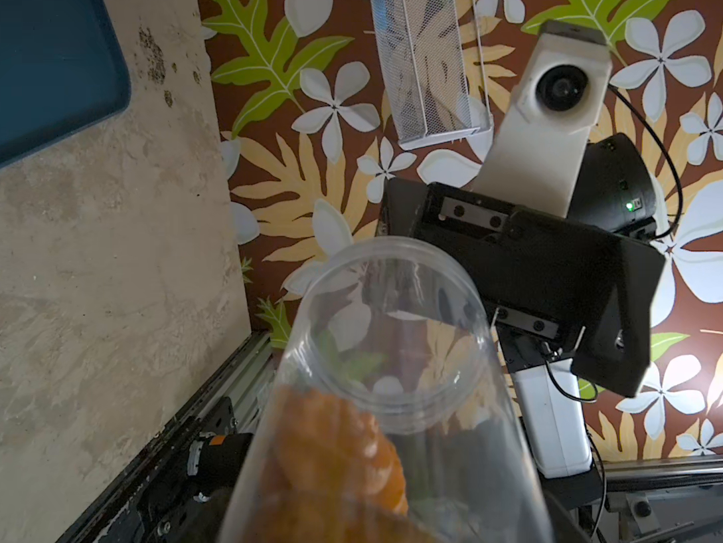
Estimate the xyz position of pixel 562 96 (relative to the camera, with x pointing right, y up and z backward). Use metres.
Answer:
(0.091, 0.074, -0.197)

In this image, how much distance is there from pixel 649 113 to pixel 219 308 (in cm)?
70.1

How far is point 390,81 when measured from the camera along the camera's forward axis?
63.5 cm

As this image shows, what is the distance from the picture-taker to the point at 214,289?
2.071 ft

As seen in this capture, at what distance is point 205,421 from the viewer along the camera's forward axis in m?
0.554

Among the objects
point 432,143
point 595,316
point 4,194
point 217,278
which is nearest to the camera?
point 595,316

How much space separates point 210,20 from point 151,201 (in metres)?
0.387

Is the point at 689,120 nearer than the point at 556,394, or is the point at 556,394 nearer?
the point at 556,394

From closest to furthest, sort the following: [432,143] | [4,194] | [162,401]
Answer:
1. [4,194]
2. [162,401]
3. [432,143]

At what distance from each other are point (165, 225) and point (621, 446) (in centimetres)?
80.5

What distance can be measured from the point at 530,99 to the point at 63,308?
0.367 metres

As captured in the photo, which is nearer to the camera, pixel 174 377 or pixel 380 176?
pixel 174 377

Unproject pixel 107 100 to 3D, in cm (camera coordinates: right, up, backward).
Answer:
(-23.8, 15.0, -42.8)

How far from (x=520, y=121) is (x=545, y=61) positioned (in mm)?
27

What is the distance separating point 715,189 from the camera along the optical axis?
0.676 meters

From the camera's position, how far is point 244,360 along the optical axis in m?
0.702

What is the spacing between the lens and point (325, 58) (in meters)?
0.717

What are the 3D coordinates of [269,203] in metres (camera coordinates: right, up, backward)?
(-0.157, 0.109, -0.775)

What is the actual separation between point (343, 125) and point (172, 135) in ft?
0.922

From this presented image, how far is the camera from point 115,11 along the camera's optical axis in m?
0.460

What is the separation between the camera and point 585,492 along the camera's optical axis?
1.441ft

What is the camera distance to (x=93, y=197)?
1.330 feet
